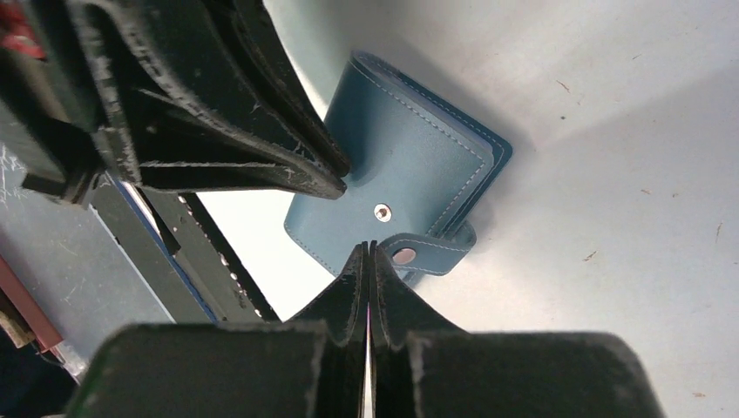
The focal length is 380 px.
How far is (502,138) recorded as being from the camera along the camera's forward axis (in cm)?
15.1

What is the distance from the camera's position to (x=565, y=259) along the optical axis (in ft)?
0.525

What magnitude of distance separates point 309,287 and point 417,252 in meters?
0.119

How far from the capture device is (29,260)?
470mm

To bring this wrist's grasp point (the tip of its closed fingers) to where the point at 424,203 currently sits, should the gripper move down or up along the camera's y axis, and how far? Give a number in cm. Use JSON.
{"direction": "up", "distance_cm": 1.9}

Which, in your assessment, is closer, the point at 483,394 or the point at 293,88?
the point at 483,394

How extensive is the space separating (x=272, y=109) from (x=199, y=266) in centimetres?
21.8

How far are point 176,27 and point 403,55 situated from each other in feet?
0.340

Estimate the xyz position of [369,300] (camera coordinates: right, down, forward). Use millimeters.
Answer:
(-1, 22, 90)

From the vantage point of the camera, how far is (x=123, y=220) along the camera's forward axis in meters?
0.313

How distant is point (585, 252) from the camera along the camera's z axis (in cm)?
15.5

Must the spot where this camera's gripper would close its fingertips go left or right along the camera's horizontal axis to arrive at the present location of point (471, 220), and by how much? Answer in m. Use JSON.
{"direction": "right", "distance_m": 0.047}

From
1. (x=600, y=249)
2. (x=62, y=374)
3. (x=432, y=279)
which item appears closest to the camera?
(x=600, y=249)

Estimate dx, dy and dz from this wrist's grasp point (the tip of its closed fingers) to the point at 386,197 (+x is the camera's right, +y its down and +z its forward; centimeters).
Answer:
(0.8, -2.2, 1.9)

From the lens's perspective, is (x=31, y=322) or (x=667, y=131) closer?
(x=667, y=131)

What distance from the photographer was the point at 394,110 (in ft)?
0.493

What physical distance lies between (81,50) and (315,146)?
8.5 centimetres

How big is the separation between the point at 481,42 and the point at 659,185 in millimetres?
83

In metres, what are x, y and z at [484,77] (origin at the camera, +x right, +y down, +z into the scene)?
(0.043, -0.051, 0.146)

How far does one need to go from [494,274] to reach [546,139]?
6.8cm

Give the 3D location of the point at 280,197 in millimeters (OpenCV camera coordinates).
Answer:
(-55, -7, 224)

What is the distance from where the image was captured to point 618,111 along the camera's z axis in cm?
13.0

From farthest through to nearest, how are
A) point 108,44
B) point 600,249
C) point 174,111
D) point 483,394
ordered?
point 600,249
point 174,111
point 108,44
point 483,394

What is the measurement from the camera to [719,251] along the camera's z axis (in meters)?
0.133

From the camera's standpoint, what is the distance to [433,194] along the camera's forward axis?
6.13 inches

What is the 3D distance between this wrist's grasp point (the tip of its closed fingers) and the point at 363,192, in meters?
0.035

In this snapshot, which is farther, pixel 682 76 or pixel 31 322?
pixel 31 322
